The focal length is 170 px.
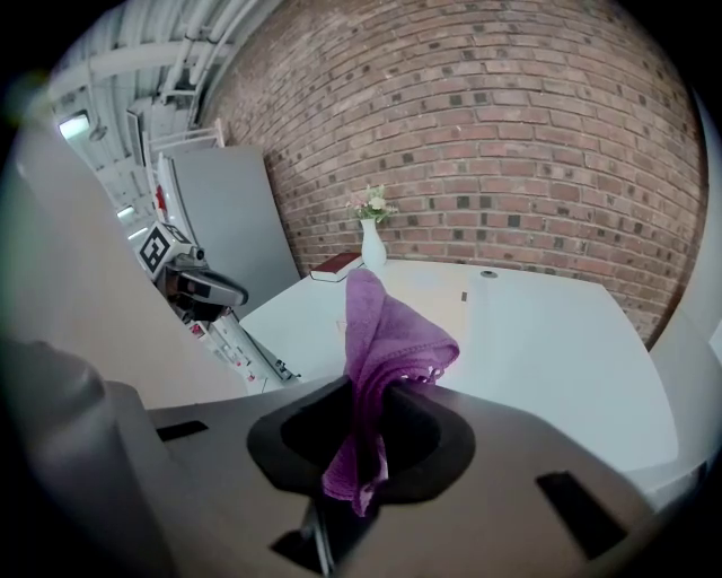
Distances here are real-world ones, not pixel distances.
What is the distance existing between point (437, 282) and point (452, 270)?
114 mm

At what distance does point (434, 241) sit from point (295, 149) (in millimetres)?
885

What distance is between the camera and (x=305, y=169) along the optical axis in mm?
786

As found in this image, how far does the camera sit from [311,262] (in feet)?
3.750

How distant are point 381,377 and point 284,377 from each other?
51.64 inches

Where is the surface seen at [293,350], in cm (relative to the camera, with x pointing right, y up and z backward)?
(-17.5, -15.5, -40.0)

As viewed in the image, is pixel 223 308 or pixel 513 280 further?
pixel 513 280

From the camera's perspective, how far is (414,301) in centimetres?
48.0

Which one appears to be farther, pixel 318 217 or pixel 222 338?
pixel 222 338

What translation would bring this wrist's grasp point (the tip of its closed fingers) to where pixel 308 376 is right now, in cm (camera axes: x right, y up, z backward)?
(-10.9, -13.2, -22.2)

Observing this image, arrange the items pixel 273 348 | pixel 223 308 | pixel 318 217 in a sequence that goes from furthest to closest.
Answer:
pixel 318 217 > pixel 273 348 > pixel 223 308

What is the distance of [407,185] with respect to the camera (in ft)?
1.950

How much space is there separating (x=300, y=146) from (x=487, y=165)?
0.880 meters

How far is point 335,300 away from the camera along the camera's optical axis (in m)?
0.566

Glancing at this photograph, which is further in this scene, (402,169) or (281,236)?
(281,236)

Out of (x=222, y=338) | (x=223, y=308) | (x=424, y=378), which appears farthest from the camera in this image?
(x=222, y=338)

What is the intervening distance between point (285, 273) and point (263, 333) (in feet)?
2.244

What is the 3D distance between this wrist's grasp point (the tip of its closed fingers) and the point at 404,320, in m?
0.048

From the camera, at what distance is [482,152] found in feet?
1.326

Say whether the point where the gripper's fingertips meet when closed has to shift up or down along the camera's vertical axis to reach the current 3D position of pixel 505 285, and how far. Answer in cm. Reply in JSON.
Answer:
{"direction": "up", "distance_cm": 6.6}

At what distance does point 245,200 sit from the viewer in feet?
2.565

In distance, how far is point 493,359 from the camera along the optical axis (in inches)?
10.93

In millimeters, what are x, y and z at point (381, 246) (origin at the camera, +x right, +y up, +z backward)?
(77, 177, -699)

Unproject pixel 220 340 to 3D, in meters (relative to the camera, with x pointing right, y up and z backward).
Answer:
(-1.316, -0.474, -1.267)

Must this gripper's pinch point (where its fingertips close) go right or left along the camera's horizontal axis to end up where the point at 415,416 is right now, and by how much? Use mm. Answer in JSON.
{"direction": "right", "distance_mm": 31}

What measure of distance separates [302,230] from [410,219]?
692mm

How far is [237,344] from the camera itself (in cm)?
112.1
